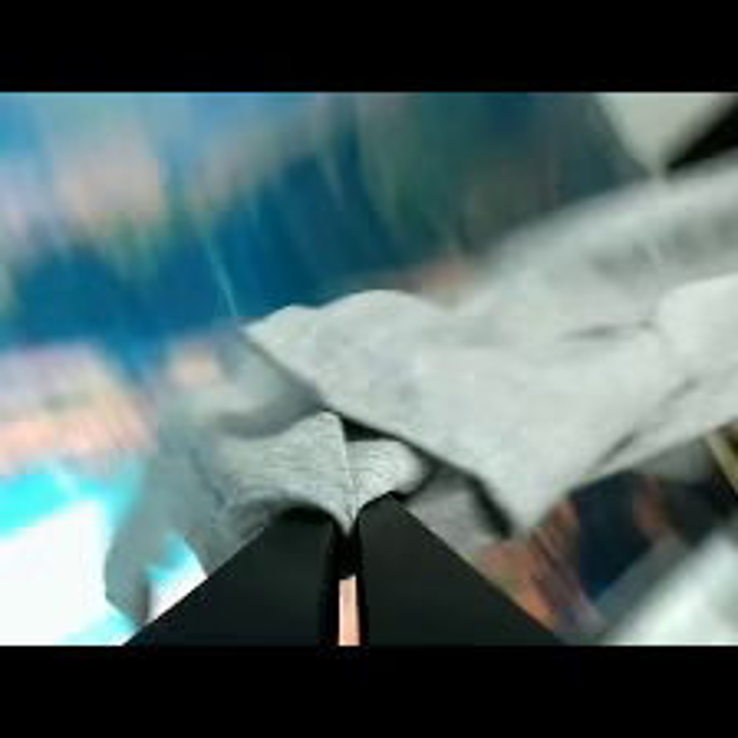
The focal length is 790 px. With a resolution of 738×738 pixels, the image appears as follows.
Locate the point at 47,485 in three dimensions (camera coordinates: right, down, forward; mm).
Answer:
(-199, 70, 531)

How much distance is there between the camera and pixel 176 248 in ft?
2.12

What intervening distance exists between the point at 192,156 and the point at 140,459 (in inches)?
11.08

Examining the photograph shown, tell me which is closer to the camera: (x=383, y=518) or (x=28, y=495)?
(x=383, y=518)

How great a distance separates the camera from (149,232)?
640mm

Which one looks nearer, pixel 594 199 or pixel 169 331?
pixel 169 331

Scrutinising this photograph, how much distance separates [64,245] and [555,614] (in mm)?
527

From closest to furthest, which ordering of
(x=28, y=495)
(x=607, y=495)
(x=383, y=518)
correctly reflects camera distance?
1. (x=383, y=518)
2. (x=28, y=495)
3. (x=607, y=495)

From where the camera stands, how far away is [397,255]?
2.516ft

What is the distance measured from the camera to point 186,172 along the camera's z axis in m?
0.68

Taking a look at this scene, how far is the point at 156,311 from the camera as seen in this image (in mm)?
618

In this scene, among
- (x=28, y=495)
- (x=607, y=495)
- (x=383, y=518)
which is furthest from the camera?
(x=607, y=495)

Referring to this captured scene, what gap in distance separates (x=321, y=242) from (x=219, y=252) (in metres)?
0.10

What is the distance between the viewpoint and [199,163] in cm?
69.1

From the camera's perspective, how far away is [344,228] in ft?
2.45

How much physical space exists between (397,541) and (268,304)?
54.8cm

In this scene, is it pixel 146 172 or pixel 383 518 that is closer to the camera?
pixel 383 518

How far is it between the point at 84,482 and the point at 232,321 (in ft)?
0.59

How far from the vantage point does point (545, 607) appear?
0.72 m

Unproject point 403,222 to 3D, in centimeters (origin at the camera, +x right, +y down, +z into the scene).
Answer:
(5.9, -15.9, 78.8)

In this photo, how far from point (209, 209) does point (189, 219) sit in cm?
2.3

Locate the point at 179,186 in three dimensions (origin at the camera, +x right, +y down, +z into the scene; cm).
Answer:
(-13.9, -16.6, 67.1)

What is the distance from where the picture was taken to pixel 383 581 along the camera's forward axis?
0.425ft
